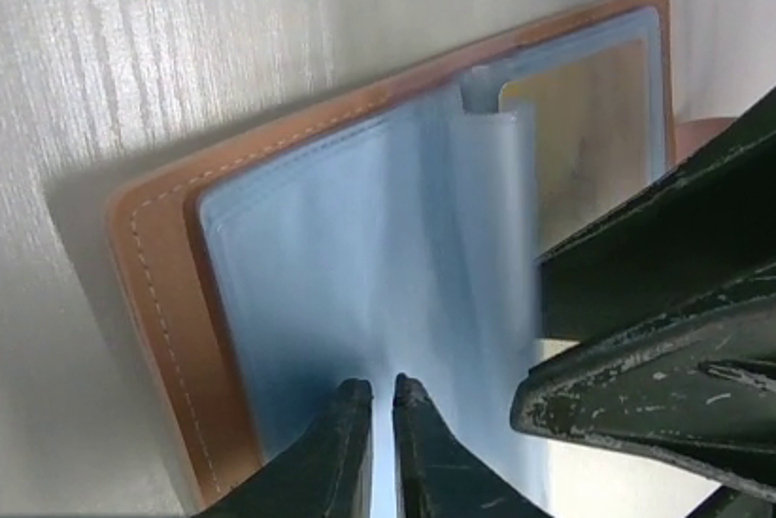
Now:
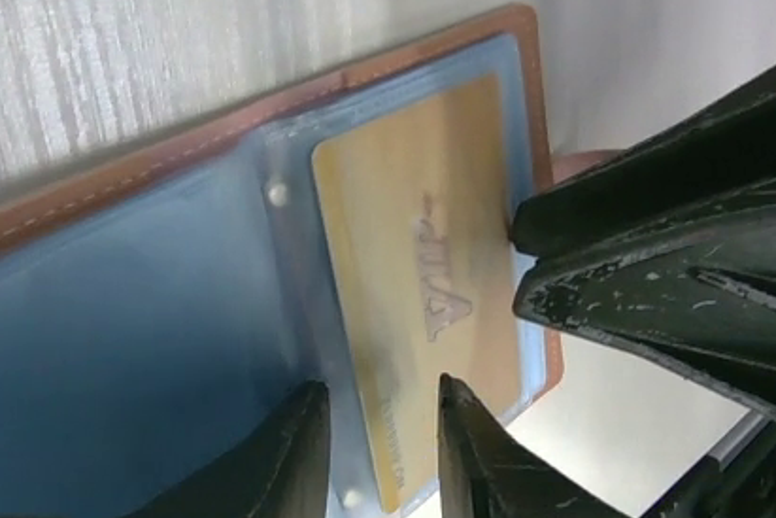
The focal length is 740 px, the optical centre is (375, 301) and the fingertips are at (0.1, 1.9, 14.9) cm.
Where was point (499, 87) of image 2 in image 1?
[644, 51]
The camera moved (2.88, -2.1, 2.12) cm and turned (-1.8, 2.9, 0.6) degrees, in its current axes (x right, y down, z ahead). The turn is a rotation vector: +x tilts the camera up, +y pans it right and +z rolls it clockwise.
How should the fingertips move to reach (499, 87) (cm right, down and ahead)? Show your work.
In image 1: (644, 51)
Lens distortion: small
With the camera's turn undone = (644, 51) rotated by (1.8, -2.9, -0.6) degrees = (602, 27)
Parallax in x = 602 - 499 = 103 px
Pixels from centre = 602 - 375 = 227 px
Depth = (focal length * move right - pixels from centre * move ahead) / parallax = (740 * 2.88 - 227 * 2.12) / 103 = (2131.2 - 481.24) / 103 = 1649.96 / 103 = 16.0 cm
Right of the camera = (x - centre x) * depth / focal length = (499 - 375) * 16.0 / 740 = 2.7 cm
Down from the camera = (y - centre y) * depth / focal length = (87 - 301) * 16.0 / 740 = -4.6 cm
Offset = (right, down, depth) - fingertips = (2.7, -4.6, 16.0) - (0.1, 1.9, 14.9) = (2.6, -6.5, 1.1) cm
If I closed now, would that point be between the fingertips? no
